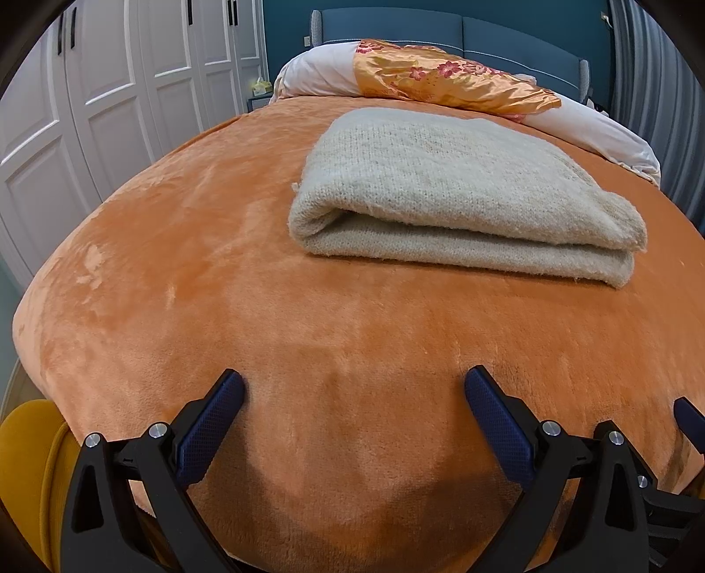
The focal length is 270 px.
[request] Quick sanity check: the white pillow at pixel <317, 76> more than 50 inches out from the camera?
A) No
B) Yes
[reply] A) No
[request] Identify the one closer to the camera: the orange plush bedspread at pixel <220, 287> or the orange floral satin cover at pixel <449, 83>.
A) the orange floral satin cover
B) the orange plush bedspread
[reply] B) the orange plush bedspread
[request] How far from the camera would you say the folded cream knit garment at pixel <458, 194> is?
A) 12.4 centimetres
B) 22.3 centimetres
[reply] A) 12.4 centimetres
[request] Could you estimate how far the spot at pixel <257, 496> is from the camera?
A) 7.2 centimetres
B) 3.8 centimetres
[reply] A) 7.2 centimetres
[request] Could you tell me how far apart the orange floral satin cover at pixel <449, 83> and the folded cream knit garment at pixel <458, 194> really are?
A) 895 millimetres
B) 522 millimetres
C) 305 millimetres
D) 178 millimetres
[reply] A) 895 millimetres
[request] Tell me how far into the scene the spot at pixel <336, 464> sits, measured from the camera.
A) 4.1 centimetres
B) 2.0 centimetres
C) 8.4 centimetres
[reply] C) 8.4 centimetres
